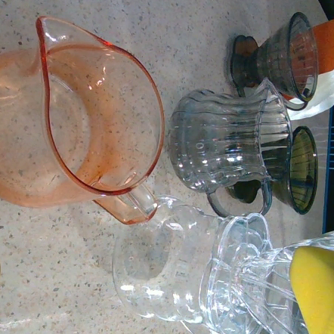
The orange dripper located at (11, 138) sits 14.0 cm from the gripper's fingertips.
